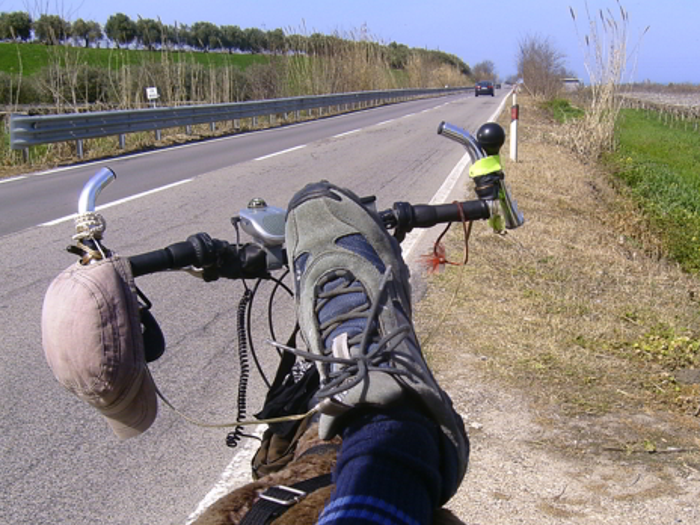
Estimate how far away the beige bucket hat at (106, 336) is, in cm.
132.4
